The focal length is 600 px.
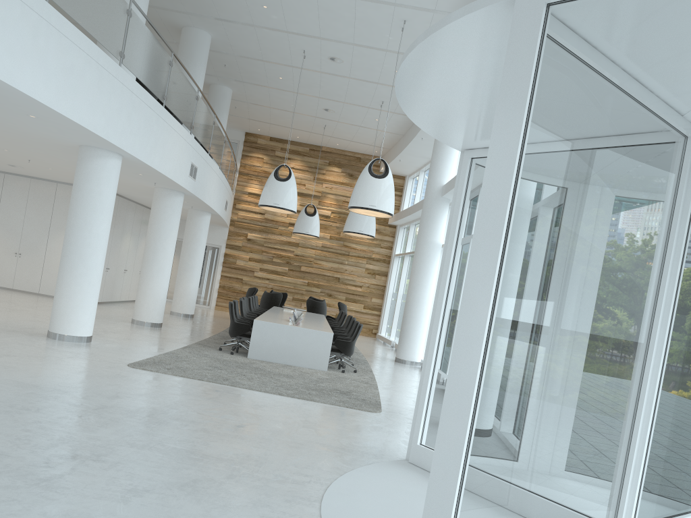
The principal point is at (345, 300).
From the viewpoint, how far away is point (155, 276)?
1330 centimetres

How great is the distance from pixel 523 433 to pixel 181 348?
9023mm

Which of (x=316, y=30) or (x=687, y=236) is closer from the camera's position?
(x=687, y=236)

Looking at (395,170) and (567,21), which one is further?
(395,170)

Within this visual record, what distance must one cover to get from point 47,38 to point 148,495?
18.4 ft

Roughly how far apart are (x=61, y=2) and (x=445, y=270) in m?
5.54

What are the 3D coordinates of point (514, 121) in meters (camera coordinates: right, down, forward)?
(0.80, -0.85, 2.83)

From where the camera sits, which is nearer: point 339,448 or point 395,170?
point 339,448

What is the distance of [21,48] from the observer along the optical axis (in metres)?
6.47

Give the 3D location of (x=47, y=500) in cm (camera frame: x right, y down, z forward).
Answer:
(-180, 121, 362)

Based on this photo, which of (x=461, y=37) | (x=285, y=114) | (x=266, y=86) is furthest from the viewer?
(x=285, y=114)

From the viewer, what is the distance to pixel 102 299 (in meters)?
16.8

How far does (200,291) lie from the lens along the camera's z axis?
22.4 m

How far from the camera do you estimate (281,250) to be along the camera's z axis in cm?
2232

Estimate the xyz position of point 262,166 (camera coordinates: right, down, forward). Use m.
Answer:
(-3.09, -4.98, 22.21)

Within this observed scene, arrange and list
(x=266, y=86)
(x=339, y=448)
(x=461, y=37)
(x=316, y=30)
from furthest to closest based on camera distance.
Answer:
(x=266, y=86) → (x=316, y=30) → (x=339, y=448) → (x=461, y=37)

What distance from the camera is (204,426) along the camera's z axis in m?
5.91

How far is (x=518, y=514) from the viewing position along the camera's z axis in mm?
2639

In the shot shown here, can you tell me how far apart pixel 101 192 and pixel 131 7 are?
9.67 ft

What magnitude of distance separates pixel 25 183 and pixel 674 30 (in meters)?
16.9

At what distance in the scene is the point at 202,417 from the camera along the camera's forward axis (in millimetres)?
6228

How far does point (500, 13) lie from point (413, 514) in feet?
11.1

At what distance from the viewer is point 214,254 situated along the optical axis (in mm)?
22388
